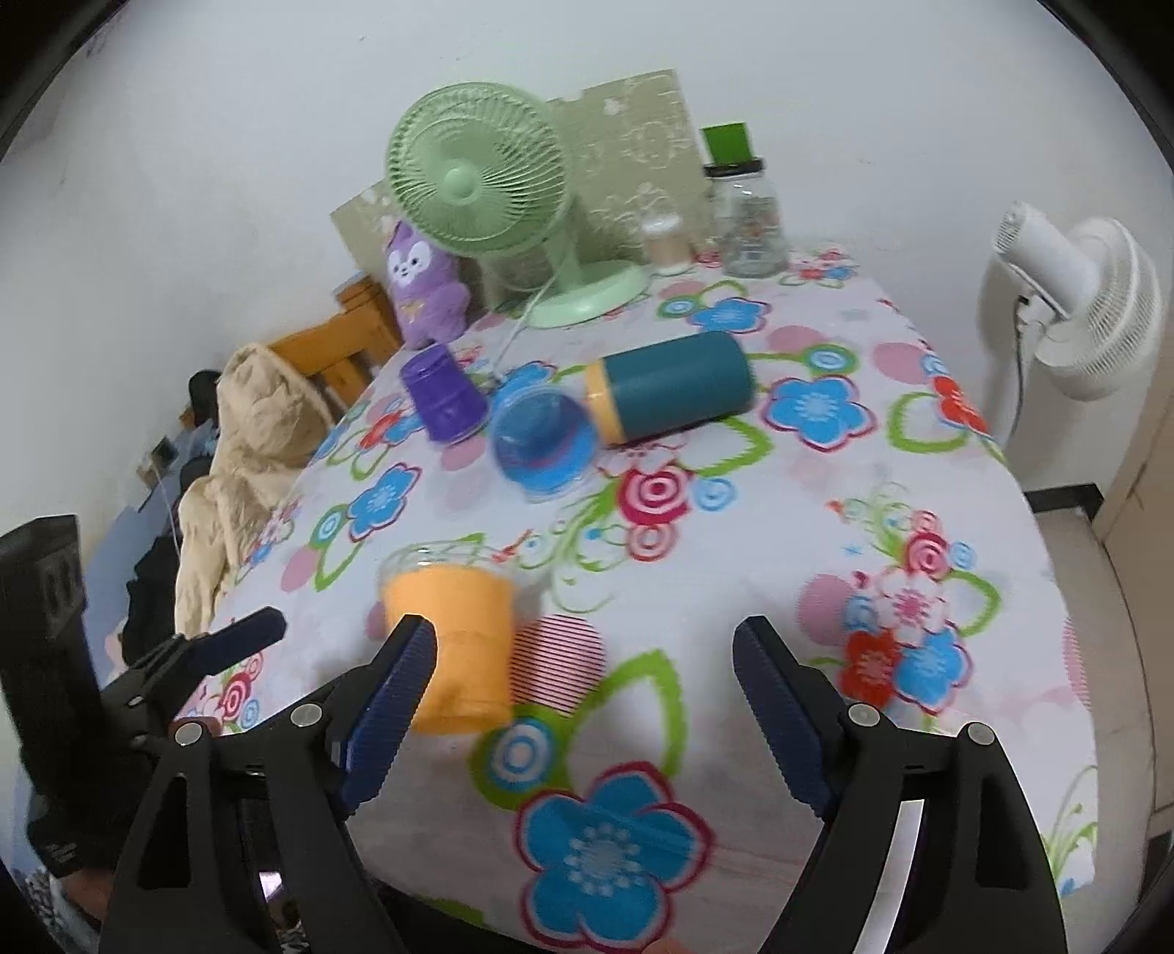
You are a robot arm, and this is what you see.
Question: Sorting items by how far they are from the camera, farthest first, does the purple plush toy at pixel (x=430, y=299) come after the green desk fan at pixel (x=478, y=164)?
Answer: no

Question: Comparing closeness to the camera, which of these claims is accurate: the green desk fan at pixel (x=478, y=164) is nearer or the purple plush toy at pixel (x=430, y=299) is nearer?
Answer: the green desk fan is nearer

